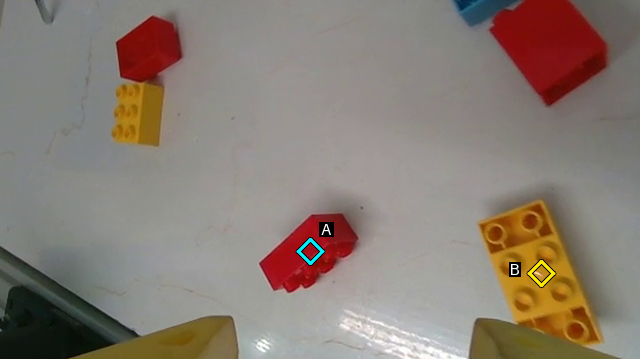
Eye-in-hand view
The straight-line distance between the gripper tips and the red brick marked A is 6.0in.
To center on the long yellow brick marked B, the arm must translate right.
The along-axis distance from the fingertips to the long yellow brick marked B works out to 3.5in.
